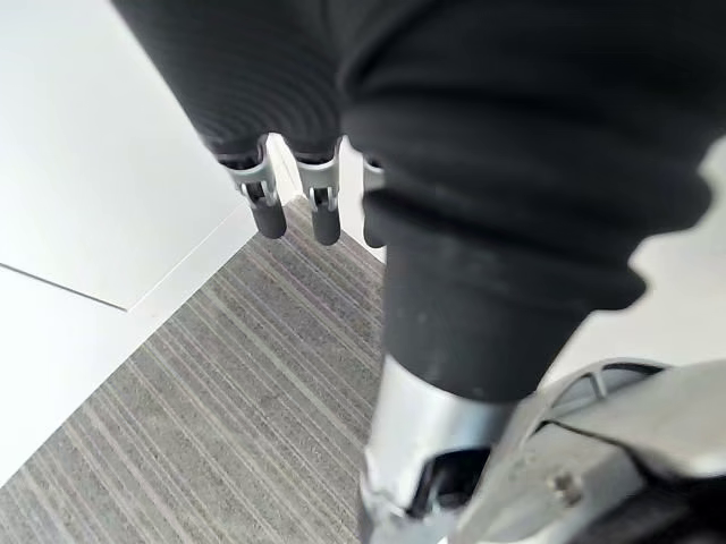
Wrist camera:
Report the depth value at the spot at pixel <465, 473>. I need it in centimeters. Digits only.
6.8
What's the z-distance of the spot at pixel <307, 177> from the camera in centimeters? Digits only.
14.7
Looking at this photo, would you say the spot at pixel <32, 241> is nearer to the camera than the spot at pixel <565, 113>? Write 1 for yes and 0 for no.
0
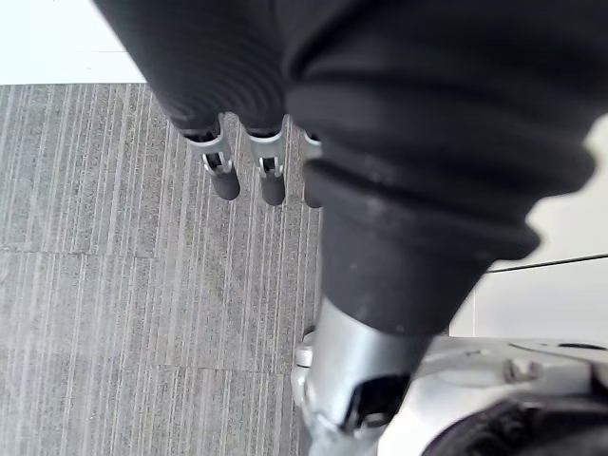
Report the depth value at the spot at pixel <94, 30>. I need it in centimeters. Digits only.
52.4
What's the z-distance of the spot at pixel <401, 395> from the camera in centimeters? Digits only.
7.4
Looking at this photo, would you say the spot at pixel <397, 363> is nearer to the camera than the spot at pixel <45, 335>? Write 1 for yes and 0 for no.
1
